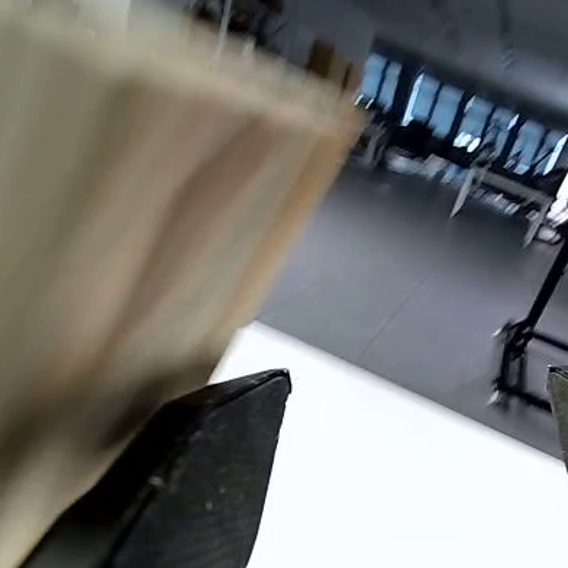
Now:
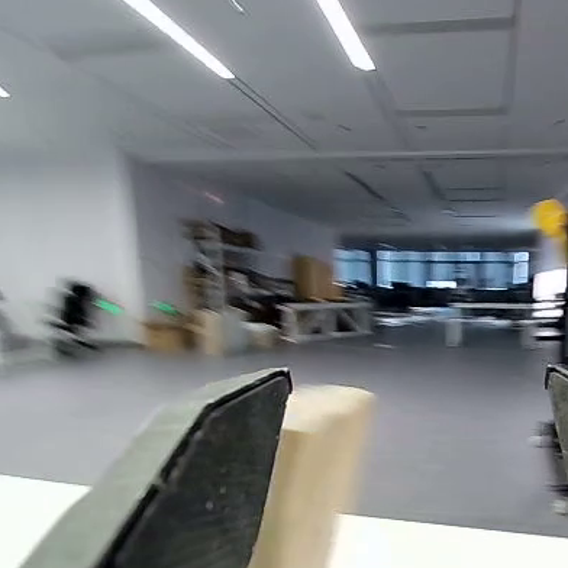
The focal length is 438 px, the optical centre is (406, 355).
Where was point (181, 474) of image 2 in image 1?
on the gripper
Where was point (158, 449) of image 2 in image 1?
on the gripper
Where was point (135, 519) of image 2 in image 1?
on the gripper
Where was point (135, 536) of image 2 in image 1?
on the gripper
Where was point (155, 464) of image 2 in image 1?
on the gripper
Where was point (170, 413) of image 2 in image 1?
on the gripper
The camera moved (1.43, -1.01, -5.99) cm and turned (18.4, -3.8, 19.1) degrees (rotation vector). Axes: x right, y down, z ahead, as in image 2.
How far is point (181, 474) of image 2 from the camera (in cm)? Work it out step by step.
Same point in image 1: it moves with the camera, so can't triangulate
Depth by eye ≈ 6.0 cm
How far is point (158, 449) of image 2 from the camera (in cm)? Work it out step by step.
Same point in image 1: it moves with the camera, so can't triangulate
Depth by eye ≈ 6.2 cm
